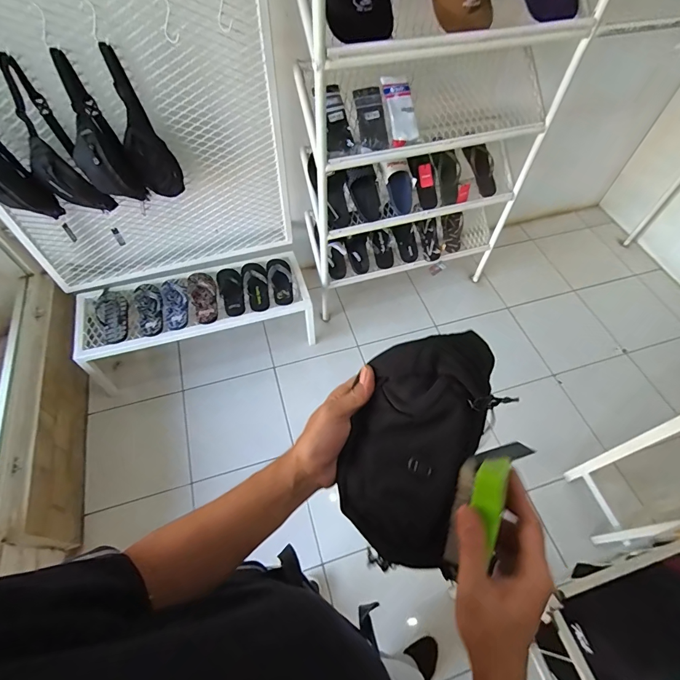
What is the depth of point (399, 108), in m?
1.199
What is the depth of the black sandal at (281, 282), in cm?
158.2
